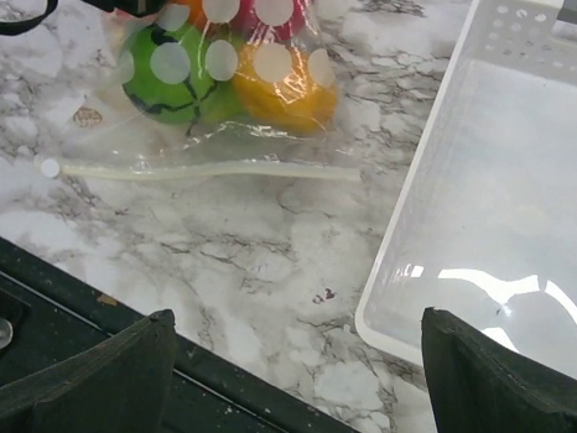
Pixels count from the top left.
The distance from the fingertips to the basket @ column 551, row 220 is 337 mm.
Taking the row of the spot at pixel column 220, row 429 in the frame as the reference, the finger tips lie above it.
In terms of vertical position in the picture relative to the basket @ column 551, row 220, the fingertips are further down.
